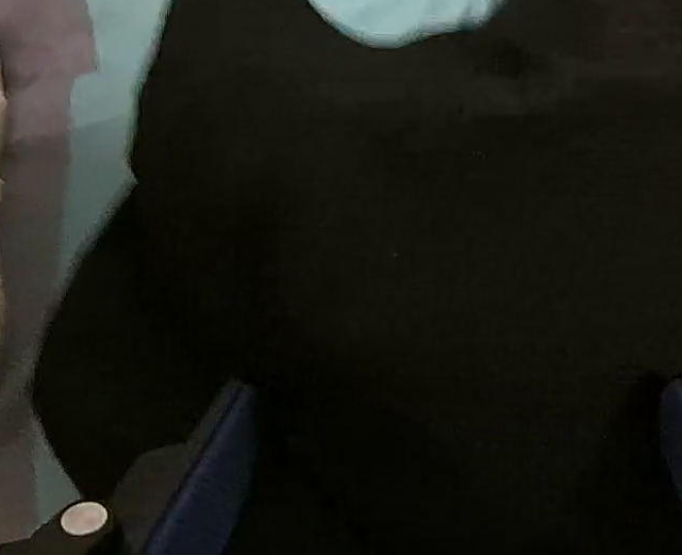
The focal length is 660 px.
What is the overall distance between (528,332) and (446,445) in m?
0.025

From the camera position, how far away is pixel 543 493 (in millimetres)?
103

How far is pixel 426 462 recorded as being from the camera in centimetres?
11.0

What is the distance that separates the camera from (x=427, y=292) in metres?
0.118

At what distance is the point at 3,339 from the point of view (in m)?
0.197

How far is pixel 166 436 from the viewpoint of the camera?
0.431ft

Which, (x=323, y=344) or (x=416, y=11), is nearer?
(x=323, y=344)

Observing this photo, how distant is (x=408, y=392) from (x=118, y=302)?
0.251ft

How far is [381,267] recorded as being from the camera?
4.77 inches

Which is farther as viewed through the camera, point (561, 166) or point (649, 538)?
point (561, 166)

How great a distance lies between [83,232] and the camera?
22.3 centimetres

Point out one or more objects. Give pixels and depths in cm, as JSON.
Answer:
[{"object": "black garment", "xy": [562, 254], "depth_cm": 11.9}]

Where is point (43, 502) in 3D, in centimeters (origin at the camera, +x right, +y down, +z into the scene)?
(-8.5, 6.4, 16.5)

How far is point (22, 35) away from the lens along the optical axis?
302mm

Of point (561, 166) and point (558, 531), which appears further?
point (561, 166)

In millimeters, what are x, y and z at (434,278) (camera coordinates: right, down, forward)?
(17, 0, 119)

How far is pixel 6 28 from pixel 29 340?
7.69 inches

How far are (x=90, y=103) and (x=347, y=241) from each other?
7.51 inches
